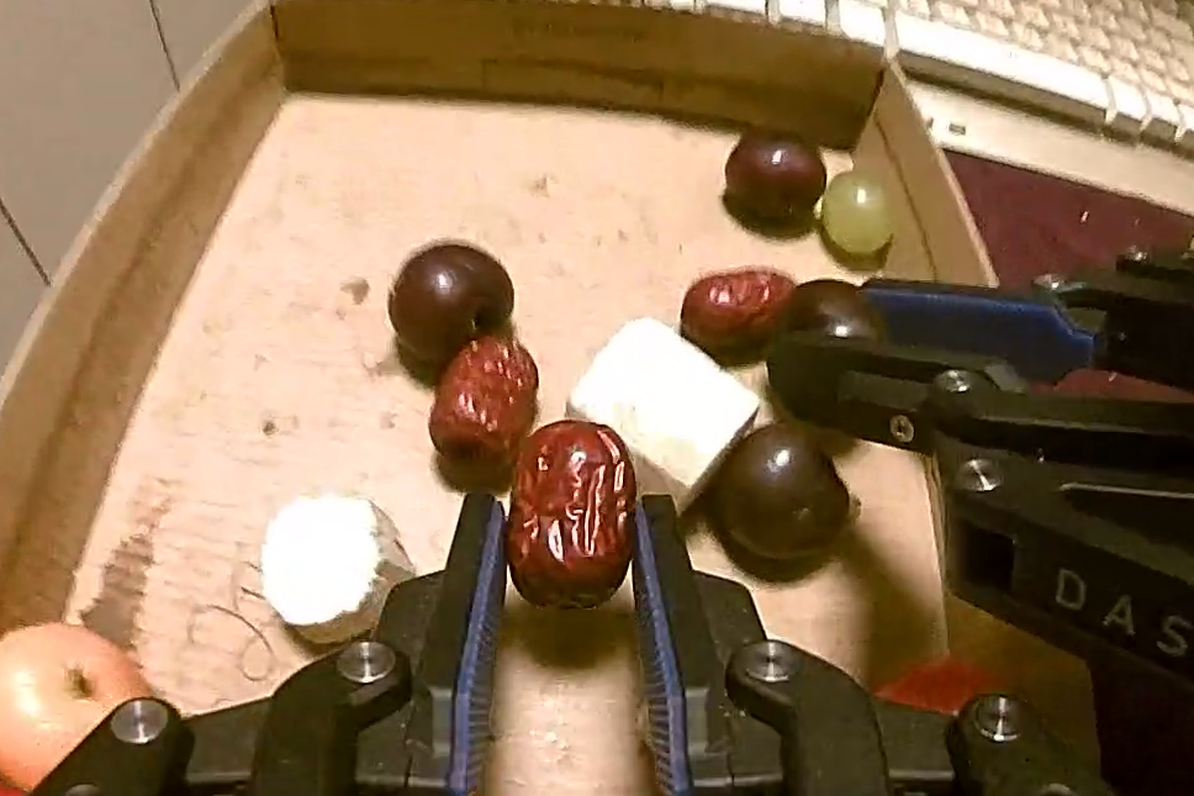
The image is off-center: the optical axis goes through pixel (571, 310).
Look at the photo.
What is the 3D position of the wrinkled red date relative to the camera, given as x, y, z in millimeters with axes x right, y down, z forward? -> 1, 29, 111
Along the camera axes (x right, y down, z forward), how far is the green grape from the camera in each direction? Give signed values in millimeters. -> 79, -29, 197
